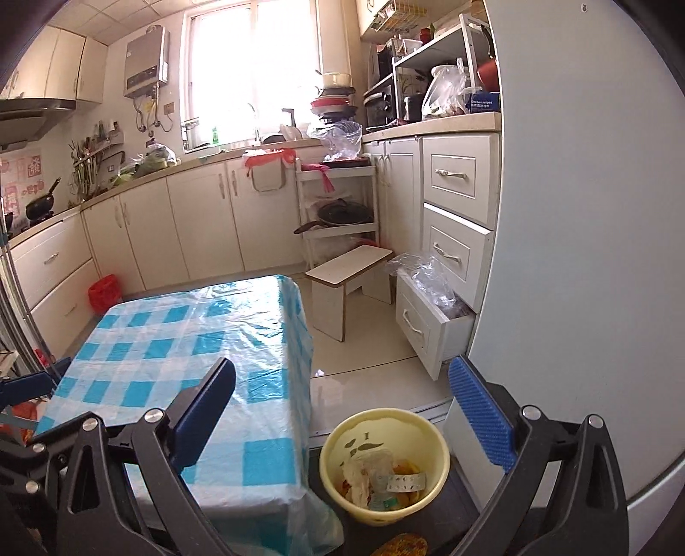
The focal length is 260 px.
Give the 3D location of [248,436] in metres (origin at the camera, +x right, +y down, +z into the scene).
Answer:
(-0.104, 0.165, 0.244)

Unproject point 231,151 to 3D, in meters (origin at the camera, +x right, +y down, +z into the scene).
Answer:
(-0.582, -0.712, 1.166)

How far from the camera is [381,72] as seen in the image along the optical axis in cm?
112.9

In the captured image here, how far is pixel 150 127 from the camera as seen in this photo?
4.316 ft

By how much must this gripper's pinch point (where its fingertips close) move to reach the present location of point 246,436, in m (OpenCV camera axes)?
(-0.108, 0.129, 0.114)

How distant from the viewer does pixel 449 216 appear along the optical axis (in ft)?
2.182

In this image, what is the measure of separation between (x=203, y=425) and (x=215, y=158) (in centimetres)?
145.4

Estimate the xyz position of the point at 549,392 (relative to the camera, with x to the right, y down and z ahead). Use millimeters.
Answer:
(268, 137, 243)

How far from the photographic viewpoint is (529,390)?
0.280m

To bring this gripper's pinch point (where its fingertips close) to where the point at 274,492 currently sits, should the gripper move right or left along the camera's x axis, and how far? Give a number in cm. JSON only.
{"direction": "left", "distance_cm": 6.4}

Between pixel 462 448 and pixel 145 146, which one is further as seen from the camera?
pixel 145 146

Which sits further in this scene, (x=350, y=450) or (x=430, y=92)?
(x=430, y=92)

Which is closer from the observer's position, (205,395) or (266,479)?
(205,395)

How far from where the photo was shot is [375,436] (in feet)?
1.606

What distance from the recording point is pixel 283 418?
0.872 ft

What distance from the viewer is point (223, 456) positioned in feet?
0.716

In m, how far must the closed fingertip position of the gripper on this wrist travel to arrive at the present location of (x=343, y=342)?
0.914

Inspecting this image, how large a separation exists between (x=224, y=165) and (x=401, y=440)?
1.419 m

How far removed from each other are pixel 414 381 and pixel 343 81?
68.67 inches

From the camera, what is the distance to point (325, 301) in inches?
39.63

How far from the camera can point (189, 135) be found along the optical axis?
1.531 meters

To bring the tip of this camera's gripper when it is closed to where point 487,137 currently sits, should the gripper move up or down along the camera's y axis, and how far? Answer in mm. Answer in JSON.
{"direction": "up", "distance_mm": 353}

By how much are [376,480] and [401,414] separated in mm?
184

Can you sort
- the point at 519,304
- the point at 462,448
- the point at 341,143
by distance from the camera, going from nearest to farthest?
the point at 519,304
the point at 462,448
the point at 341,143

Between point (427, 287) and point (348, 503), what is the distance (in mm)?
586

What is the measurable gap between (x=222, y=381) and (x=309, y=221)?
1.283 meters

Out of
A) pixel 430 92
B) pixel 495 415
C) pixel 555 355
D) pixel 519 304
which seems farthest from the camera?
pixel 430 92
